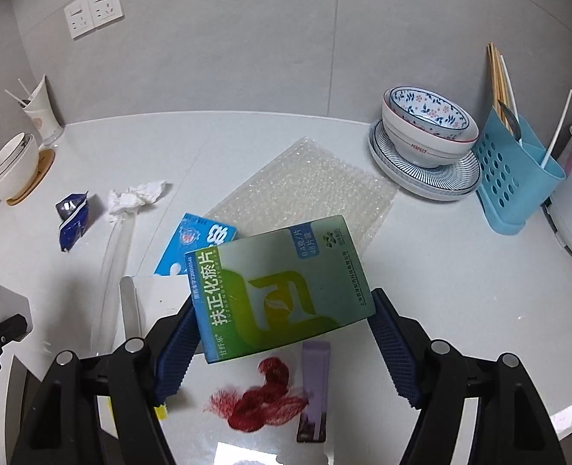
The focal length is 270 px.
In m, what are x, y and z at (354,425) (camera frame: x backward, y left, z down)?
(-0.194, -0.063, 0.180)

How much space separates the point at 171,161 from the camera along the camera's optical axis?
39.3 cm

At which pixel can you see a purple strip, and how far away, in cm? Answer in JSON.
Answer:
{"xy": [313, 389], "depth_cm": 21.7}

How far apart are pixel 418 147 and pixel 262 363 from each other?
0.30 m

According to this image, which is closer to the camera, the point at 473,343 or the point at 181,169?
the point at 473,343

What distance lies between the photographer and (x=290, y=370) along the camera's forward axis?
8.97 inches

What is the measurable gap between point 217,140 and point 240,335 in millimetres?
387

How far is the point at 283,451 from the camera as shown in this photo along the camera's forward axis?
0.18 metres

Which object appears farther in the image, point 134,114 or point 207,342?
point 134,114

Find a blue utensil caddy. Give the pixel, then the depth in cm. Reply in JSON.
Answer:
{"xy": [511, 174], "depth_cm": 25.6}

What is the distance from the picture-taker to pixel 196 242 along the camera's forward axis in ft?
0.83

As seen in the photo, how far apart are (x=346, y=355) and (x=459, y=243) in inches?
8.25

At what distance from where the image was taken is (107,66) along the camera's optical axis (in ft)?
1.25

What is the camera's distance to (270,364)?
0.21 m

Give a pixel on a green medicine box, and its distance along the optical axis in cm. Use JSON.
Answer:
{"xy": [280, 286], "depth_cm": 10.4}

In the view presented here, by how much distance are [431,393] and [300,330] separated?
5.6cm

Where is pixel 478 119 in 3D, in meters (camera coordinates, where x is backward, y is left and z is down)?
(-0.359, -0.352, -0.206)

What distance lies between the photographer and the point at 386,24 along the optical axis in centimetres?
27.8

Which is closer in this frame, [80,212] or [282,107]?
[80,212]

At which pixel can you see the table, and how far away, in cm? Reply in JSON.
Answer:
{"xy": [456, 290], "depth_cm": 26.3}

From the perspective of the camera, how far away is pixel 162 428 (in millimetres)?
189
